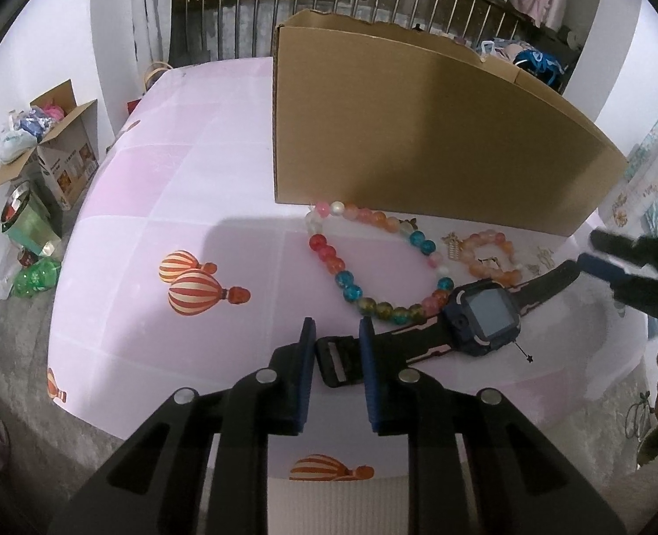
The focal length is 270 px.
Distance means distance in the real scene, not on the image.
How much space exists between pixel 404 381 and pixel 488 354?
0.299 feet

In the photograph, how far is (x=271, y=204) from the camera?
0.178 metres

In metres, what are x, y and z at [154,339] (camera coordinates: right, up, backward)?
(-0.094, -0.039, -0.119)

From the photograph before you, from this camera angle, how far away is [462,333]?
12.4cm

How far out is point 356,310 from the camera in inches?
5.55

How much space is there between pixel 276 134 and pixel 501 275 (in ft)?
0.562

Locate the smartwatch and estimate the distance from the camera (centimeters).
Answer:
[489,316], 12.6 centimeters

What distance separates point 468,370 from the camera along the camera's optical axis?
4.94 inches

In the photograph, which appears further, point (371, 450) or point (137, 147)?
point (137, 147)

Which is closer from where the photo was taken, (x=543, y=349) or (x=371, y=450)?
(x=371, y=450)

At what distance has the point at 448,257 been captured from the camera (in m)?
0.164

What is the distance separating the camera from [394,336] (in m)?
0.129

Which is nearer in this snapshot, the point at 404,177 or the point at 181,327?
the point at 181,327

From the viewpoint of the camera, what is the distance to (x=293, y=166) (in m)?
0.154

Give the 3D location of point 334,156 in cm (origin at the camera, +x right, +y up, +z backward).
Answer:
(0.3, 6.5, -14.8)

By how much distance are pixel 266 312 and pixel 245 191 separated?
3.75 inches

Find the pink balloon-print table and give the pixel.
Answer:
(182,191)

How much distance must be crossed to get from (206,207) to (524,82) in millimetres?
411

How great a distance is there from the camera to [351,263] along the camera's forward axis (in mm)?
156
